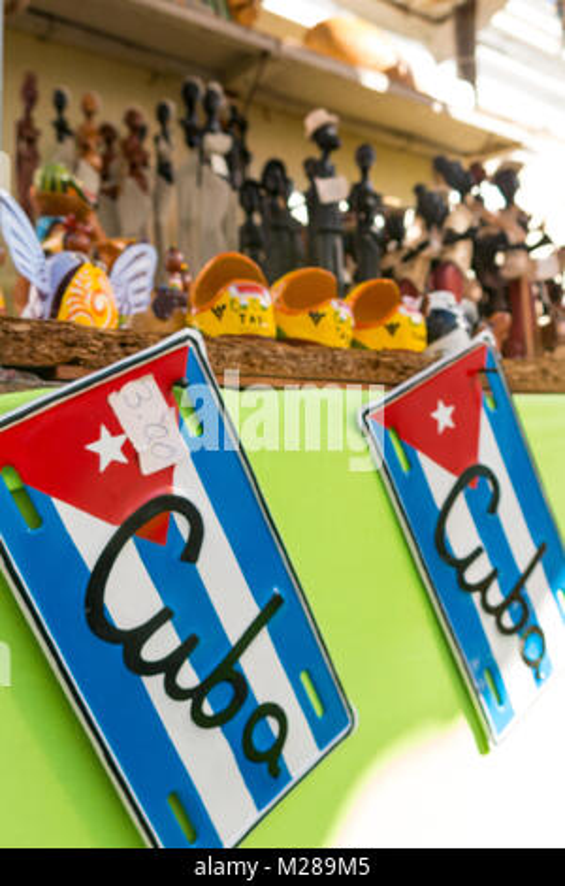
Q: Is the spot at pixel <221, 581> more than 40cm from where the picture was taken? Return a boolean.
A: True
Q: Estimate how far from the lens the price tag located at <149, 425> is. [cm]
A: Approximately 80.7cm.
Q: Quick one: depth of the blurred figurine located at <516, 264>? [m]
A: Approximately 1.248m.
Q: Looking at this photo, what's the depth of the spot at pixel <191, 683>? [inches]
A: Approximately 31.6in.
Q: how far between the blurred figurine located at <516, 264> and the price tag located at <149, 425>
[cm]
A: Approximately 58.2cm.
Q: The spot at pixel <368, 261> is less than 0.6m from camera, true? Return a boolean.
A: False
